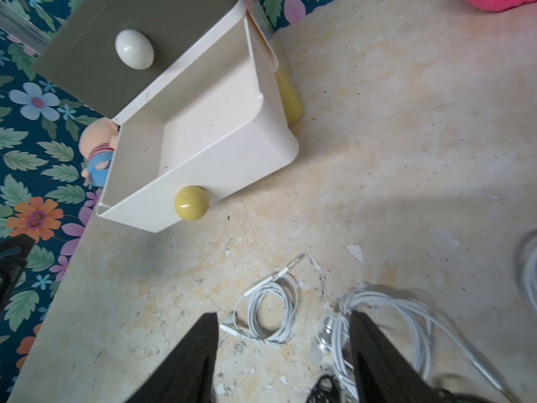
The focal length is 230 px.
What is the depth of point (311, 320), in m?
0.208
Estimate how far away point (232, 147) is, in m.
0.169
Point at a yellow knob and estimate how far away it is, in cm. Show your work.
Pixel: (191, 199)
Edges: (175, 203), (208, 203)
Size in pixels = 208 - 175 = 33 px
Actual size ~ 2.7 cm
Depth = focal length * actual size / size in pixels = 230 * 2.7 / 33 = 18.8 cm
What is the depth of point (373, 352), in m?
0.073
